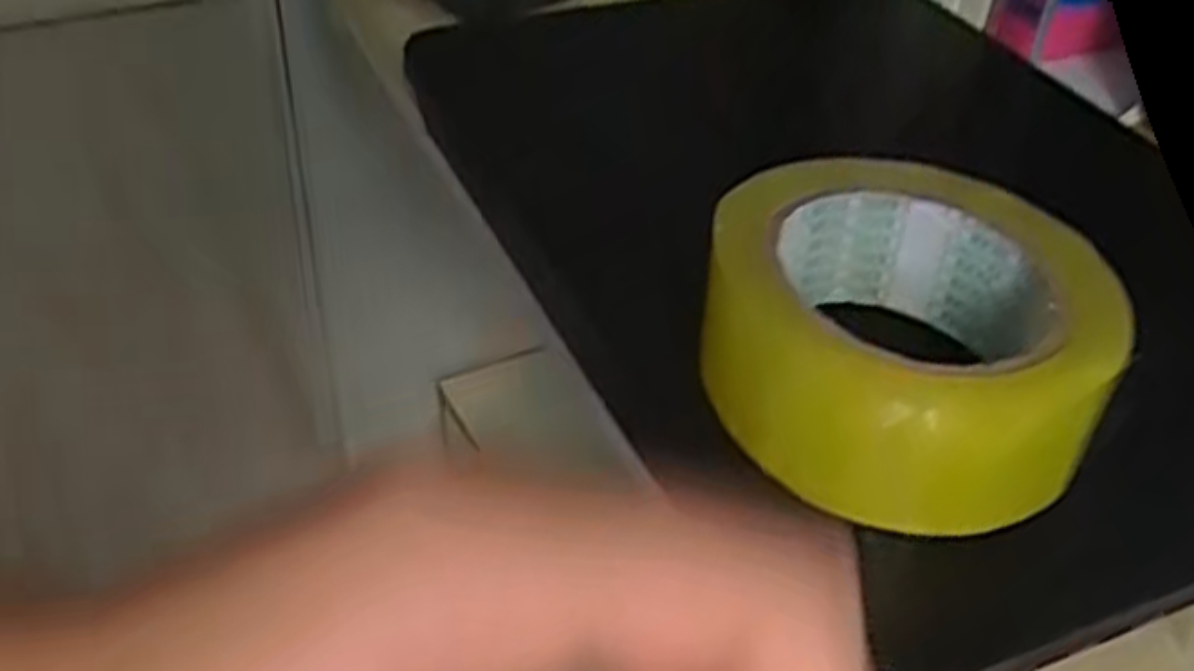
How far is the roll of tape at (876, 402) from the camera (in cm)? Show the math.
Edge pixels: (701, 342), (1135, 342)
True size ≈ 12.1 cm
Apparent size = 1135 - 701 = 434 px
Focal length ≈ 1170 px
Depth = focal length × true size / apparent size = 1170 × 12.1 / 434 = 32.6 cm
